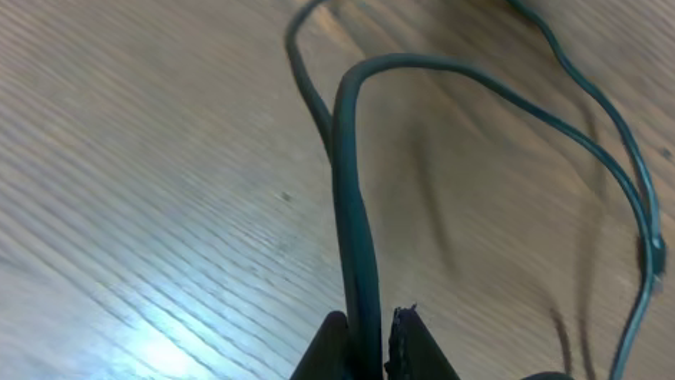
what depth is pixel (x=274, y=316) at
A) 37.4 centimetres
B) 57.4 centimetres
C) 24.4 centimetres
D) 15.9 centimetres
C
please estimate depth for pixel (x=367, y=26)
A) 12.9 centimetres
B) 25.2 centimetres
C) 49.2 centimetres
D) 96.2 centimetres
B
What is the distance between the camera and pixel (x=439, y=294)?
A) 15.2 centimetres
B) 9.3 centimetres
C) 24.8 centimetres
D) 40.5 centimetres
C
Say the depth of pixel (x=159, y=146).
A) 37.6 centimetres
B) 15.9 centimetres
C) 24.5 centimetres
C
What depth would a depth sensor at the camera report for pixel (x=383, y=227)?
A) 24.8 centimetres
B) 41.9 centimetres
A
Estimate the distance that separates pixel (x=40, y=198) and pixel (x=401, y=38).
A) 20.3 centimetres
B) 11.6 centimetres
A
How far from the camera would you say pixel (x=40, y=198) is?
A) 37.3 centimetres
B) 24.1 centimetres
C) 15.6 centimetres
B
